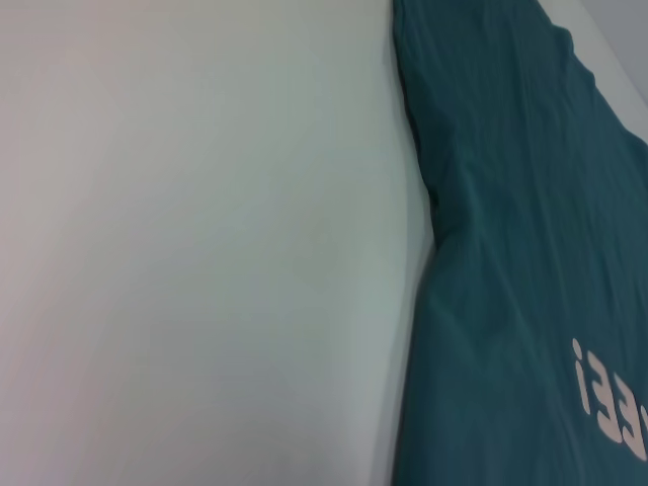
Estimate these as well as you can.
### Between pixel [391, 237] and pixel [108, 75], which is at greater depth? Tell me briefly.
It's pixel [391, 237].

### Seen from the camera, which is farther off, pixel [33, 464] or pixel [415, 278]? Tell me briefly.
Pixel [415, 278] is further away.

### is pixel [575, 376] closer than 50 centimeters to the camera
yes

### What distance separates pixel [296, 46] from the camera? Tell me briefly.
26.8 centimeters or so.

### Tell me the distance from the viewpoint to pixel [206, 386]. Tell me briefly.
Maybe 16.4 centimeters.

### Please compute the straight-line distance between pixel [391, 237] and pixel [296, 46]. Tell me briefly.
9.3 centimeters

